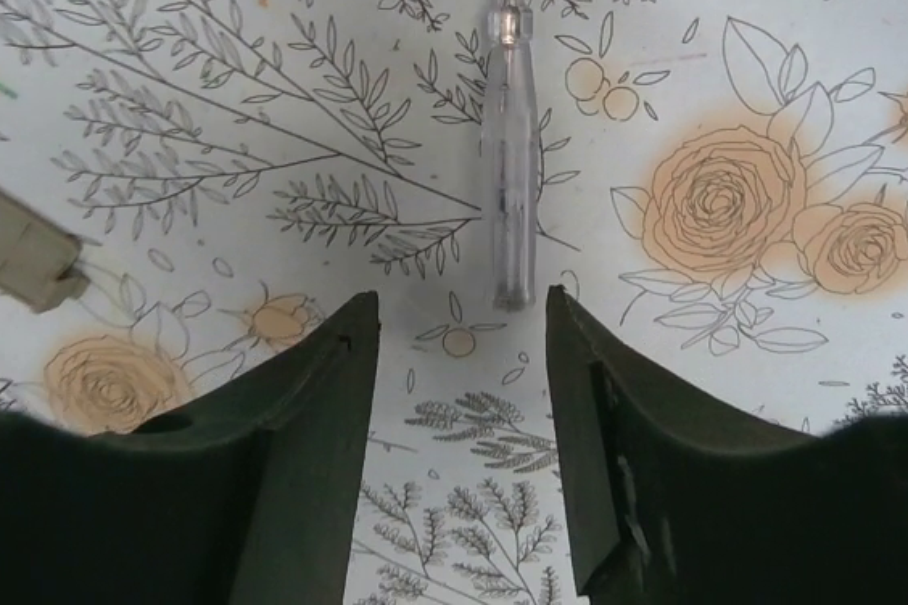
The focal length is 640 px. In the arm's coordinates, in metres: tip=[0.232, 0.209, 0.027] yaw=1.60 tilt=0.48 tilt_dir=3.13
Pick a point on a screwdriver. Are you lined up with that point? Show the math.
Screwdriver: pixel (509, 102)
Spot straight below the gripper: (462, 275)
Gap right in the image ≈ 0.011 m
Gap up in the image ≈ 0.046 m
Image right, in the arm's axes = (cos(yaw), sin(yaw)) = (cos(1.60), sin(1.60)) = (-0.029, 1.000)
Image up, in the arm's axes = (-sin(yaw), cos(yaw)) = (-1.000, -0.029)
Move = gap right × image right + gap up × image up = 0.011 × (-0.029, 1.000) + 0.046 × (-1.000, -0.029) = (-0.046, 0.010) m
New position = tip + move = (0.232, 0.209) + (-0.046, 0.010) = (0.186, 0.219) m
Distance to move = √((-0.046)² + 0.010²) = 0.047 m
Lined up (within 0.02 m)? 0.047 ≥ 0.02, so no
